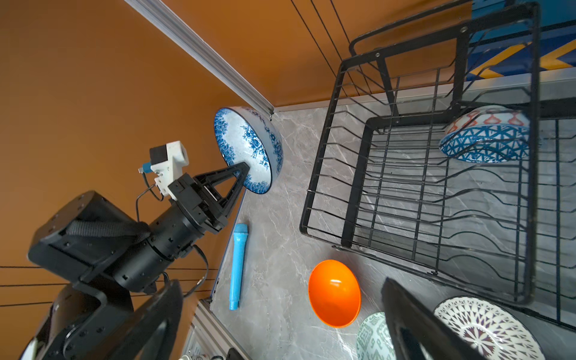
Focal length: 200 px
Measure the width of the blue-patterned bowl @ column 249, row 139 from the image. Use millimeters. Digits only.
109
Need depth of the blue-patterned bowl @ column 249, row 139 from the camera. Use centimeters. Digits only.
30.2
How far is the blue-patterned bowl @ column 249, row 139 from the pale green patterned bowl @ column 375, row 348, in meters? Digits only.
0.414
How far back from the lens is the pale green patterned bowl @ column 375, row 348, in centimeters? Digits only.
36.7
